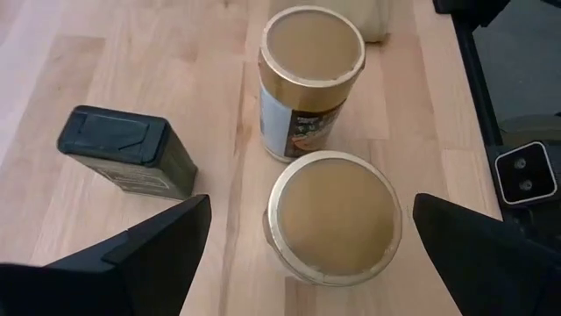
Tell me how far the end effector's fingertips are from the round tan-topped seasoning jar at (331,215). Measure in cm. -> Approximately 1.7 centimetres.
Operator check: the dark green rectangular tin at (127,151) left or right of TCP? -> Pretty sure it's left.
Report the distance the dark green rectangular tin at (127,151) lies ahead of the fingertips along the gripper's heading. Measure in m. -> Close to 0.052 metres.
